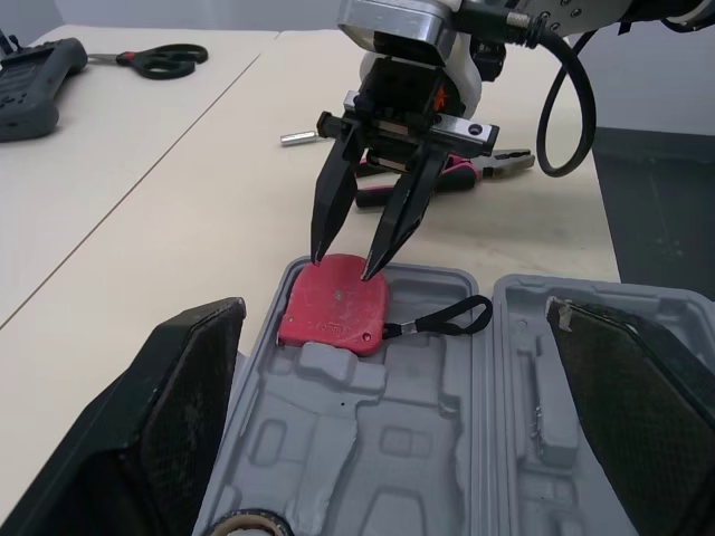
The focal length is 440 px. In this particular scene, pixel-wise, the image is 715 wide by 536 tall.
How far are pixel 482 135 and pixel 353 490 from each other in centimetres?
17.2

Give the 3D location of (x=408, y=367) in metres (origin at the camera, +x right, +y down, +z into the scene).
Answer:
(0.026, 0.054, 0.238)

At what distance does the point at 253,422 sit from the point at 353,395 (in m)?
0.052

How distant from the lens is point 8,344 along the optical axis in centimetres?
27.6

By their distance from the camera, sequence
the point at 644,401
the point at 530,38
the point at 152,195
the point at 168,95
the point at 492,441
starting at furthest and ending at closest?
the point at 168,95, the point at 152,195, the point at 492,441, the point at 530,38, the point at 644,401

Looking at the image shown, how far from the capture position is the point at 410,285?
27.0cm

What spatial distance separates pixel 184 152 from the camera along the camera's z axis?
423 mm

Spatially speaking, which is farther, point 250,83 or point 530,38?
point 250,83

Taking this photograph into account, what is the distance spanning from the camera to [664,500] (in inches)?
2.54

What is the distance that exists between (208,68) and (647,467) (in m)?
0.623

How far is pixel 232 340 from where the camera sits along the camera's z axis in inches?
3.70

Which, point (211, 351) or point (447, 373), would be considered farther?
point (447, 373)

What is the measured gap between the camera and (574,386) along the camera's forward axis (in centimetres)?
9.0

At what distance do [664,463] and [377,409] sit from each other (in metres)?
0.170

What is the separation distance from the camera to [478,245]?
0.313 meters

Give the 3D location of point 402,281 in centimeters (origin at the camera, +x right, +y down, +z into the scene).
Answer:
(2.6, 0.8, 27.0)

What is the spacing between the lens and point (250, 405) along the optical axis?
0.219 metres

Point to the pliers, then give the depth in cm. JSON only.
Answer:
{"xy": [475, 170], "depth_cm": 35.4}
